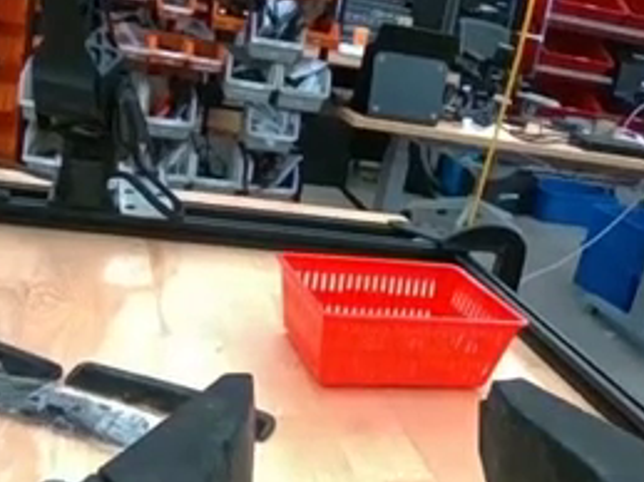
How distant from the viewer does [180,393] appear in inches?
18.83

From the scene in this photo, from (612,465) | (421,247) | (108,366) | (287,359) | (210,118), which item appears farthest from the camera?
(210,118)

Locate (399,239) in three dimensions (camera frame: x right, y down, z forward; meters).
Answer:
(0.078, -0.001, 0.838)

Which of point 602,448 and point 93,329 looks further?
point 93,329

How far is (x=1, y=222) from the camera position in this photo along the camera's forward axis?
713mm

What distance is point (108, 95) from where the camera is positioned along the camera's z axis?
70.0 centimetres

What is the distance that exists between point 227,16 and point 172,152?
0.44 metres

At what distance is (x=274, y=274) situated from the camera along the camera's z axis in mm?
725

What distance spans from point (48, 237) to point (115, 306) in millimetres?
151

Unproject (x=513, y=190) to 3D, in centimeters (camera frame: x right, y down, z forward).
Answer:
(108.8, -28.8, 469.0)

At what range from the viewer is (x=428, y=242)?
0.84 meters

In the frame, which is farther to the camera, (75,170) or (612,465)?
(75,170)

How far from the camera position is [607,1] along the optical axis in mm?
4240

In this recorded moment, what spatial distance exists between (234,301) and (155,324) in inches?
3.46

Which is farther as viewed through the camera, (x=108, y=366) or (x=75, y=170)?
(x=75, y=170)

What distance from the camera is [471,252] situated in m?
0.84

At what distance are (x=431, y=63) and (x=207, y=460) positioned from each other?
249.3 centimetres

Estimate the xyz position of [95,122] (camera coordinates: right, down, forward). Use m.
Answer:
(-0.198, -0.103, 0.701)

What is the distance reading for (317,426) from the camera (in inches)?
18.91

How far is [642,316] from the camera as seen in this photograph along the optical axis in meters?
3.42

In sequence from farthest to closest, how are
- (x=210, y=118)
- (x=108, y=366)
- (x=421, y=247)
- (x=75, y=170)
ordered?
1. (x=210, y=118)
2. (x=421, y=247)
3. (x=75, y=170)
4. (x=108, y=366)

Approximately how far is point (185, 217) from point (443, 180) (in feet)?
10.14

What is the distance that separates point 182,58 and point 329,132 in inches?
26.30
